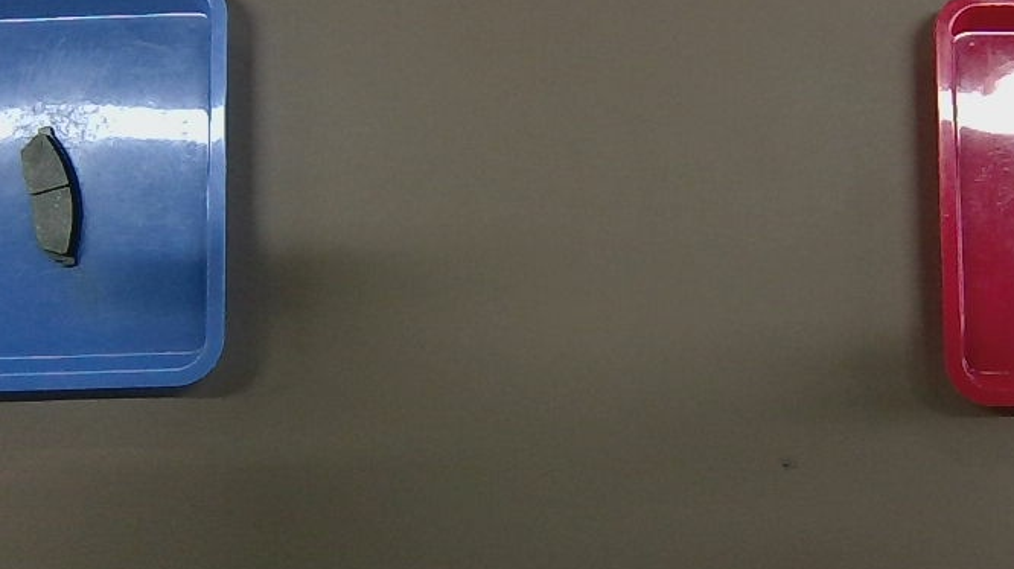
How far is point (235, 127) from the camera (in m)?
0.86
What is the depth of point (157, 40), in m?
0.88
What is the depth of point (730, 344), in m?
0.85
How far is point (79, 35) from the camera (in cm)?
87.6
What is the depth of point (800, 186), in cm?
85.7
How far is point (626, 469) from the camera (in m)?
0.84
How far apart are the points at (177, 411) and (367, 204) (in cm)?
22.4
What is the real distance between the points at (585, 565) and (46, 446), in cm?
44.2
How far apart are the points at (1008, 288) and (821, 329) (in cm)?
15.5
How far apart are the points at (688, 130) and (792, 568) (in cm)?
36.1
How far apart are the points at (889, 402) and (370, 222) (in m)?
0.45
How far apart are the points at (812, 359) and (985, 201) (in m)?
0.19
